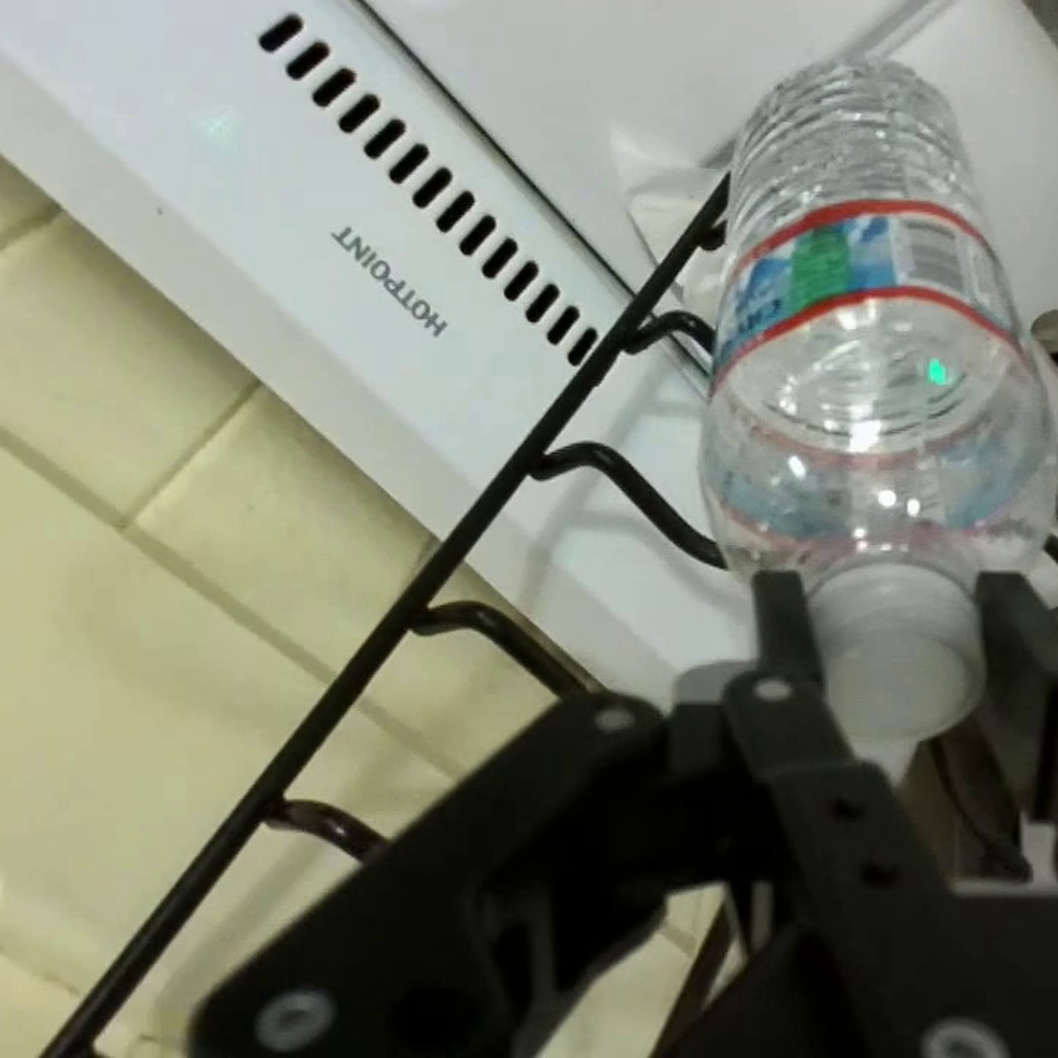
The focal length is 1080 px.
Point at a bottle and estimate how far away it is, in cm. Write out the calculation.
Position in the image: (879, 457)
Edges: (700, 471), (1032, 358)
Span in the image = √((1032 − 700)² + (471 − 358)²) = 351 px
True span ≈ 6.1 cm
Distance from the camera = focal length × true span ÷ span in the image = 1080 × 6.1 ÷ 351 = 18.8 cm
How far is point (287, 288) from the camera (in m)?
0.339
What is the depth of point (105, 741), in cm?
27.6
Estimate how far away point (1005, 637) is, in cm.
15.0
